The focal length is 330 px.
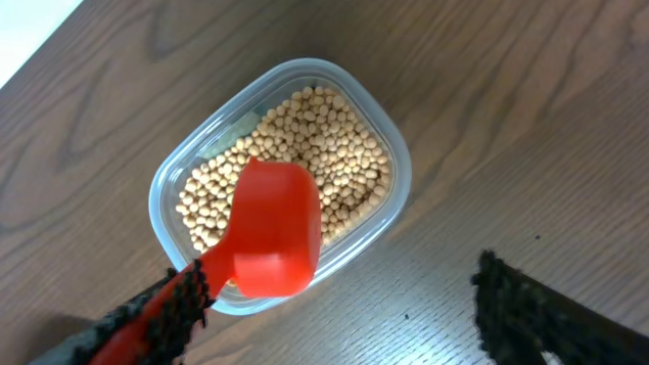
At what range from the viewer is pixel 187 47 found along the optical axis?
29.2 cm

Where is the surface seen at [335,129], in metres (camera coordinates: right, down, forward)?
(0.007, -0.035, 0.219)

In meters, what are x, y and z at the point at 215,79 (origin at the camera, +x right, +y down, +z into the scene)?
(-0.095, -0.090, 0.287)

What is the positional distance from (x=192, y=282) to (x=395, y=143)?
13.1 centimetres

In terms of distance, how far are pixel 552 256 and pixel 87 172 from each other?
0.399 meters

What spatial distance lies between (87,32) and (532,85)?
0.394 meters

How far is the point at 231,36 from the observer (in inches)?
11.22

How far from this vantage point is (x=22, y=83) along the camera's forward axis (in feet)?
1.064

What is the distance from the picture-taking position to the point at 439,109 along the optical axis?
253mm

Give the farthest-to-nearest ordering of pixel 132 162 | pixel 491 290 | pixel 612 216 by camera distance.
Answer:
1. pixel 132 162
2. pixel 612 216
3. pixel 491 290

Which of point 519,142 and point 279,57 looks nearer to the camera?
point 519,142

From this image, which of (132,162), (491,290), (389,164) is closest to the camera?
(491,290)

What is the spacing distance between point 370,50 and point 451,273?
0.602 ft

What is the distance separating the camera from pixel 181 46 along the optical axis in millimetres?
293

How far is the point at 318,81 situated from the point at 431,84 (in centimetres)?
9.9

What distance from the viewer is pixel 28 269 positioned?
0.319 metres

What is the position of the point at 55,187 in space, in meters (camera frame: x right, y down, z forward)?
(-0.260, 0.005, 0.315)

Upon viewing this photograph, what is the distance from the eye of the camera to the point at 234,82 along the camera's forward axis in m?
0.283

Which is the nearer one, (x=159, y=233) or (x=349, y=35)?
(x=159, y=233)

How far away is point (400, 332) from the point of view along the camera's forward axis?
0.835 ft

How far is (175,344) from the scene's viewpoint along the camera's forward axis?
0.089 meters

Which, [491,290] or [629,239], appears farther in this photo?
[629,239]

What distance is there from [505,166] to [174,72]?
28.6 cm
